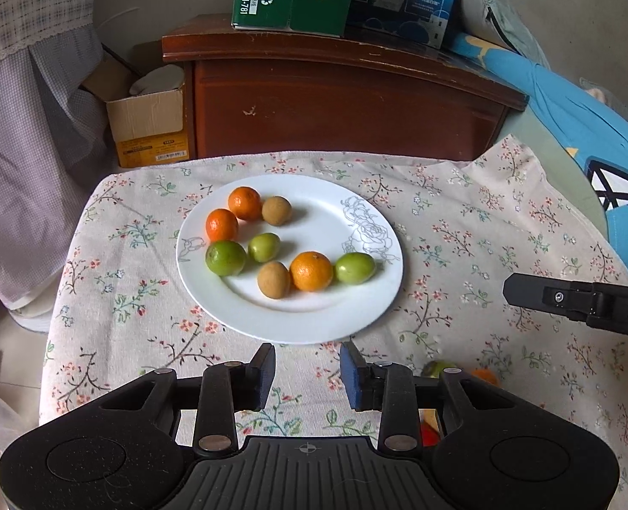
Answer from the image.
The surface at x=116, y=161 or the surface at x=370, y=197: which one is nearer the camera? surface at x=370, y=197
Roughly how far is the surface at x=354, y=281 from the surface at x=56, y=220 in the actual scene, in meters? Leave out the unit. 0.471
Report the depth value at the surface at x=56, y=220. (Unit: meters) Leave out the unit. 0.385
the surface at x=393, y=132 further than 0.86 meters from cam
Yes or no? no
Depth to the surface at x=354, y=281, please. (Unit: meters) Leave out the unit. 0.264
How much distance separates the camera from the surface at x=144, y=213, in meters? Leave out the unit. 0.304
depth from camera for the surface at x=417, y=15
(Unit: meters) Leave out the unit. 0.439
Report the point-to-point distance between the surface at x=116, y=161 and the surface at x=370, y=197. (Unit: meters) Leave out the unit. 0.440
